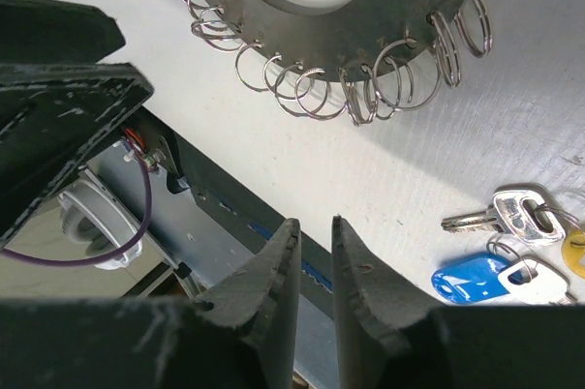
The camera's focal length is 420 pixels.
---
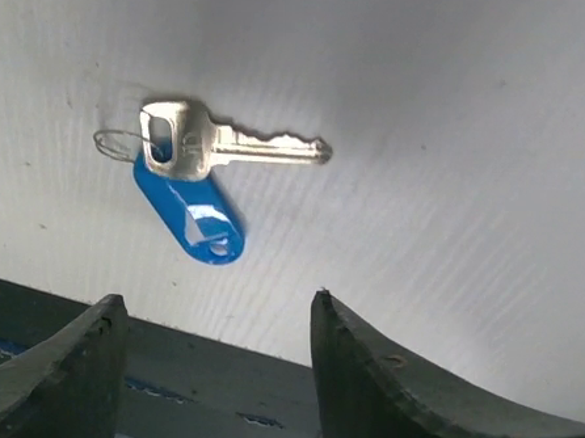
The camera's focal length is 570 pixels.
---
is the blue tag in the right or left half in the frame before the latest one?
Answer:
right
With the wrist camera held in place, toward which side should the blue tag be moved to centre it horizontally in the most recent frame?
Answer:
right
